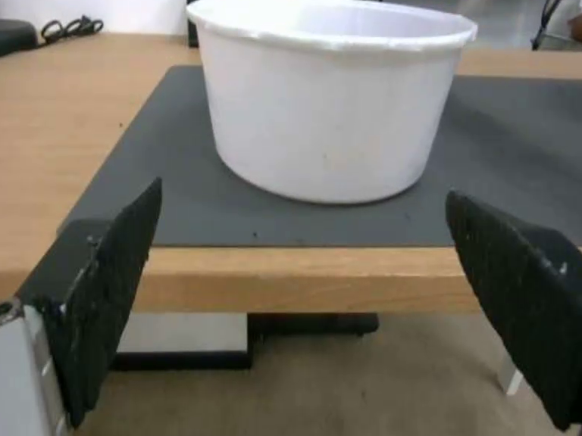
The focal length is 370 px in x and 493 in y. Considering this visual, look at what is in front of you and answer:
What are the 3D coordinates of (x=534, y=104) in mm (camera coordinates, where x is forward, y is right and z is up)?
(495, 322, 114)

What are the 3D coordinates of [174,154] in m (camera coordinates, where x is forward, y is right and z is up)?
(0.328, -0.106, 0.043)

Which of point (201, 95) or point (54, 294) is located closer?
point (54, 294)

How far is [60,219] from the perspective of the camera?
24.8 cm

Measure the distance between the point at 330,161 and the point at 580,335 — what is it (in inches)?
7.19

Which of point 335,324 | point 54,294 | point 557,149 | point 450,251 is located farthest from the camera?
point 335,324

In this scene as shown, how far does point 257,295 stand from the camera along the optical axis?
0.765 feet

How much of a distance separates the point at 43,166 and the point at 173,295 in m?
0.17

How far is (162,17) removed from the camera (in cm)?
77.3

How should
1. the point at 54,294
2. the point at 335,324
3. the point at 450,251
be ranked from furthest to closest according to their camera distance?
1. the point at 335,324
2. the point at 450,251
3. the point at 54,294

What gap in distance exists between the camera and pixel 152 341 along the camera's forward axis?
1117 millimetres

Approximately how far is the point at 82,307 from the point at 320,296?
0.17 m

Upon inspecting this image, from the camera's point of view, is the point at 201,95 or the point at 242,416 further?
the point at 242,416

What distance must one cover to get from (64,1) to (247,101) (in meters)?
0.73

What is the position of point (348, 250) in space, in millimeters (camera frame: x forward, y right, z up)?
(244, 38, -16)

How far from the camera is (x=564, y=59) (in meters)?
0.77

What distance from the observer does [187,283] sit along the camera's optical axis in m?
0.23

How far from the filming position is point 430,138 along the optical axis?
0.947 feet

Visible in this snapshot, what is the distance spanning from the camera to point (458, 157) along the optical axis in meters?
0.35

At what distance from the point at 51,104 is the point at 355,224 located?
0.37 metres

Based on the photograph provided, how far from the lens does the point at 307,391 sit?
3.700 ft

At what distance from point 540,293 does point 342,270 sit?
5.81 inches

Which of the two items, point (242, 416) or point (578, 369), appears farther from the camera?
point (242, 416)
